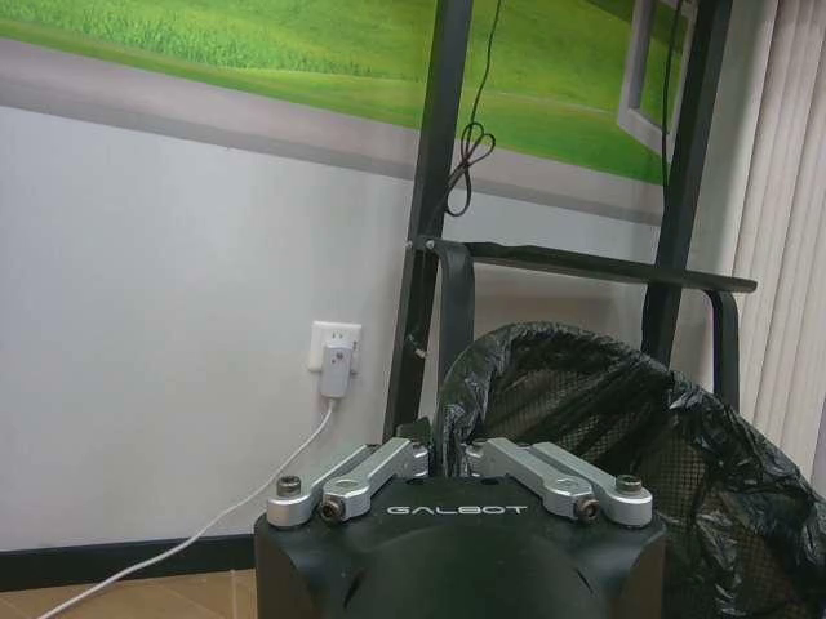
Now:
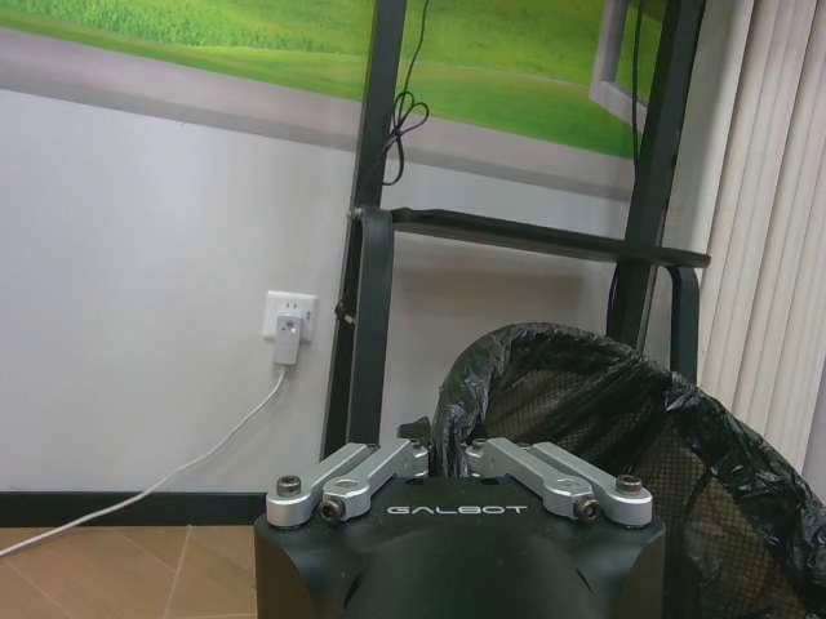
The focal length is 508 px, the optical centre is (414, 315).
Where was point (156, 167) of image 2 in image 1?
[199, 194]
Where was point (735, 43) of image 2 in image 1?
[756, 77]
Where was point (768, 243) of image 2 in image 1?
[783, 264]
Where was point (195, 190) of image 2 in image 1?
[240, 218]
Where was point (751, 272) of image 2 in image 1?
[769, 292]
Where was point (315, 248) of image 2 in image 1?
[361, 276]
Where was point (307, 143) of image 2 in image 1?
[354, 169]
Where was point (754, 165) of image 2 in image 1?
[772, 192]
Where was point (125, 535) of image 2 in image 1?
[167, 588]
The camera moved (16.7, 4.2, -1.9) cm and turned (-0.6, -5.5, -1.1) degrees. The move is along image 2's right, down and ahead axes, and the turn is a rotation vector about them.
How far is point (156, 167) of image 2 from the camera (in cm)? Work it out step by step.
Match in image 1: (199, 194)
Lens distortion: small
With the camera's turn undone = (199, 194) rotated by (0.6, 5.5, 1.1) degrees = (256, 189)
Parallax in x = 256 − 156 = 100 px
Pixels from centre = 256 − 414 = -158 px
Depth = (focal length × move right − pixels from centre × move ahead) / parallax = (508 × 16.7 − (-158) × (-1.9)) / 100 = (8483.6 − 300.2) / 100 = 8183.4 / 100 = 81.8 cm
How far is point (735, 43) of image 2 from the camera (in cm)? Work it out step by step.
Match in image 1: (756, 77)
Lens distortion: small
With the camera's turn undone = (756, 77) rotated by (0.6, 5.5, 1.1) degrees = (839, 60)
Parallax in x = 839 − 735 = 104 px
Pixels from centre = 839 − 414 = 425 px
Depth = (focal length × move right − pixels from centre × move ahead) / parallax = (508 × 16.7 − 425 × (-1.9)) / 104 = (8483.6 − (-807.5)) / 104 = 9291.1 / 104 = 89.3 cm
